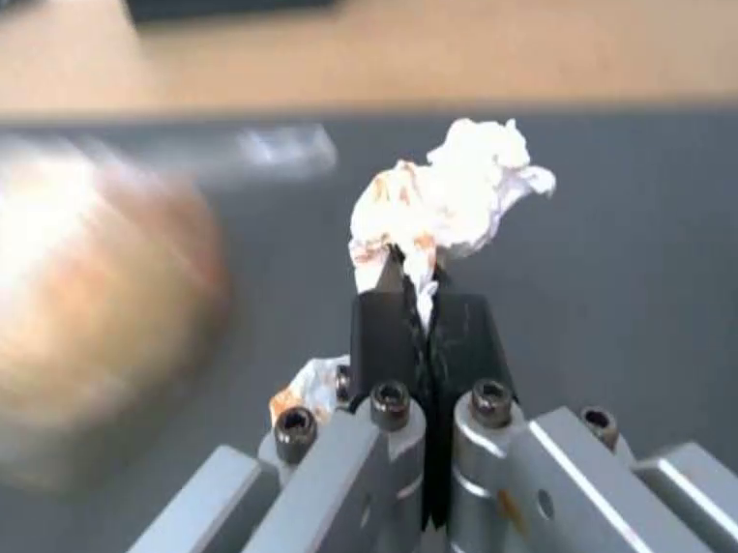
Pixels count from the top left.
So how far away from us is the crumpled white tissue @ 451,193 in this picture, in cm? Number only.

13.7

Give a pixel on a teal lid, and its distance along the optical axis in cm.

not in frame

